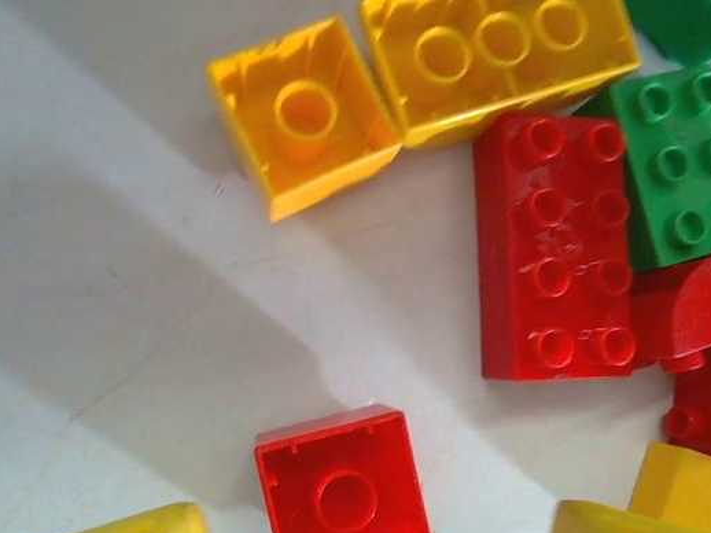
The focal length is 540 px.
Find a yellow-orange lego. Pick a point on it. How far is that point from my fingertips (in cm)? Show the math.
Where the fingertips would meet: at (379, 529), depth ≈ 9.4 cm
Yellow-orange lego: at (304, 113), depth ≈ 11.6 cm
Ahead = object depth - fingertip depth = 11.6 - 9.4 = 2.2 cm
Right of the fingertips ≈ -1.6 cm
Down from the fingertips ≈ -8.1 cm
Distance = √(ahead² + right² + down²) = √(2.2² + (-1.6)² + (-8.1)²) = 8.5 cm
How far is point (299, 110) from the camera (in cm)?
11.6
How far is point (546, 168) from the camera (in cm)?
12.6
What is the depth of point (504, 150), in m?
0.126
